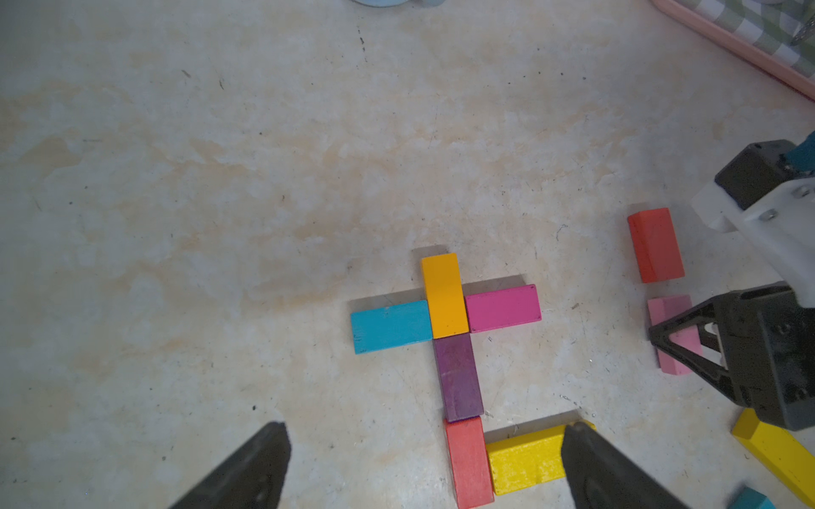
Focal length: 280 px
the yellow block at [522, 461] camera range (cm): 21.4
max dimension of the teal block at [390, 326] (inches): 2.3
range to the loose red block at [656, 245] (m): 0.245
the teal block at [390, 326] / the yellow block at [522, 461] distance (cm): 13.6
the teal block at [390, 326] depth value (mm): 216
